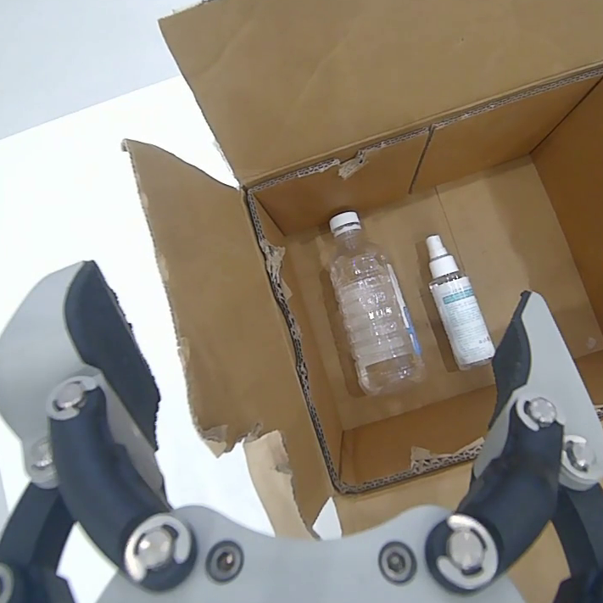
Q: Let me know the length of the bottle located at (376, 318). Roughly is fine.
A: Approximately 7 in.
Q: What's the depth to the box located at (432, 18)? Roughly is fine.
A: Approximately 10 in.
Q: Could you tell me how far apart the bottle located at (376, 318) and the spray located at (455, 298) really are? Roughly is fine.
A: Approximately 3 in.
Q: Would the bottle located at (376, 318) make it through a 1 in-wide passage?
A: No.
